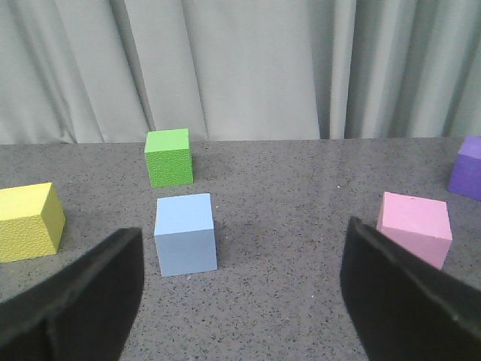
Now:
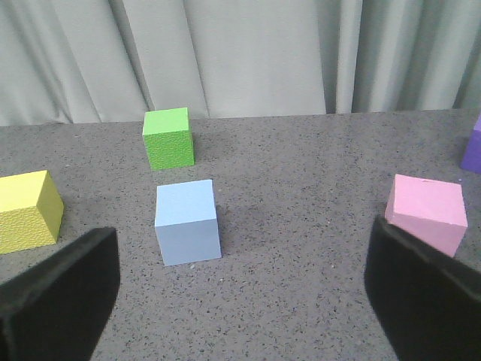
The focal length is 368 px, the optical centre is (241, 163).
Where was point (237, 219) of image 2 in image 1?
[233, 234]
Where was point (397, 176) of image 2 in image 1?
[385, 193]
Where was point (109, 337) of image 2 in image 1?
hidden
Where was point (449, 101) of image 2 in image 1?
[437, 130]
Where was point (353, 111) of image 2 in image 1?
[346, 137]
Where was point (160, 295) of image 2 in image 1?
[156, 304]
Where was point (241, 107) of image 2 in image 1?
[239, 130]
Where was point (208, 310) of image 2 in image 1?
[203, 319]
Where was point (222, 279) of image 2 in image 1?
[217, 290]
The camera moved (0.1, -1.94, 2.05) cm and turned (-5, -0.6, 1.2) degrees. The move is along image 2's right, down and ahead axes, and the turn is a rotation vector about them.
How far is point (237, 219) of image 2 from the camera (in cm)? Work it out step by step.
Match in image 1: (233, 234)
Lens distortion: small
Corrected for the turn = (233, 234) rotated by (5, 0.6, -1.2) degrees = (238, 201)
Shift in y = 201 - 219 = -18 px
Pixels from centre = 201 - 163 = 38 px
Depth = (focal length * move down - pixels from centre * move ahead) / shift = (368 * (-1.94) - 38 * 2.05) / (-18) = (-713.92 - 77.9) / (-18) = -791.82 / (-18) = 44.0 cm
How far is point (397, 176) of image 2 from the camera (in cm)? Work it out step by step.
Match in image 1: (385, 193)
Lens distortion: small
Corrected for the turn = (385, 193) rotated by (5, 0.6, -1.2) degrees = (389, 158)
Shift in y = 158 - 176 = -18 px
Pixels from centre = 158 - 163 = -5 px
Depth = (focal length * move down - pixels from centre * move ahead) / shift = (368 * (-1.94) - (-5) * 2.05) / (-18) = (-713.92 - (-10.25)) / (-18) = -703.67 / (-18) = 39.1 cm
